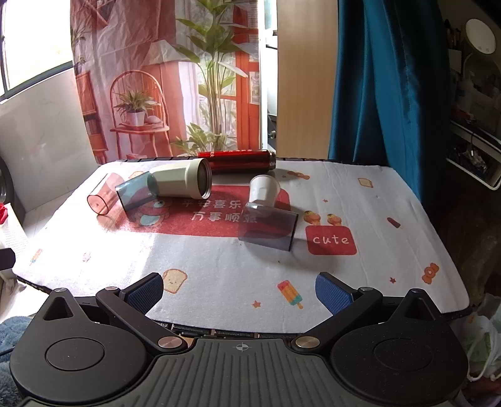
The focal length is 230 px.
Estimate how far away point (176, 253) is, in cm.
39.6
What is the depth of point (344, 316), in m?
0.07
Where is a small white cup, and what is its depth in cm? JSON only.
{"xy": [263, 191], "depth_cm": 44.7}
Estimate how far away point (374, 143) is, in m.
0.61
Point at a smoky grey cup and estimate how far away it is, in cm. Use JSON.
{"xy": [269, 230], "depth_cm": 37.1}
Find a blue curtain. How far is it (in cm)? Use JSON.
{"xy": [385, 81], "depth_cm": 44.0}
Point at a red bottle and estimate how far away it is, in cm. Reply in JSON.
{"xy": [241, 159], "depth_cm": 57.5}
